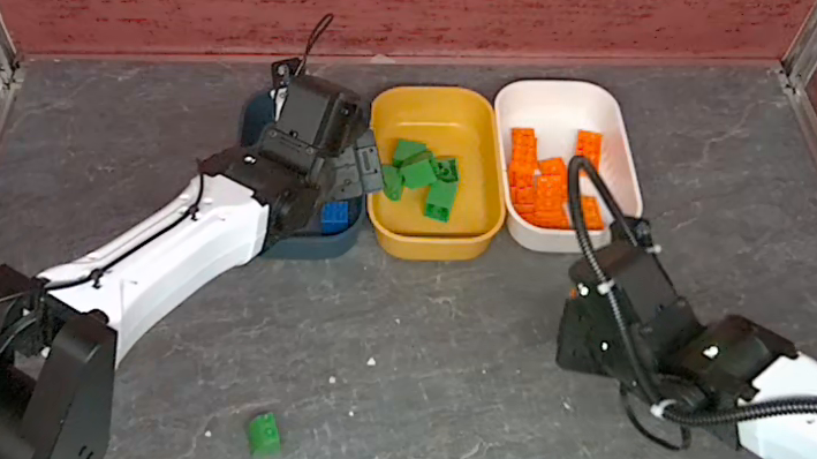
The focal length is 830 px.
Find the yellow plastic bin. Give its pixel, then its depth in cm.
(458, 123), 113.9 cm
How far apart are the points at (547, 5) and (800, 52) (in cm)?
38.6
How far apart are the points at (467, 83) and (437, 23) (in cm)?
9.8
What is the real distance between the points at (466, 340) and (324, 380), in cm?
16.9
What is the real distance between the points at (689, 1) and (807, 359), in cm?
72.1
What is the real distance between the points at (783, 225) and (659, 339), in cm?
53.0
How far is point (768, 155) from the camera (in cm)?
113.4
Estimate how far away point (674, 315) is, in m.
0.645
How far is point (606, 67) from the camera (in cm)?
123.9
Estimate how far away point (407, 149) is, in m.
1.111
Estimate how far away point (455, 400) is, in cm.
91.4
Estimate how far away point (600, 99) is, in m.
1.122
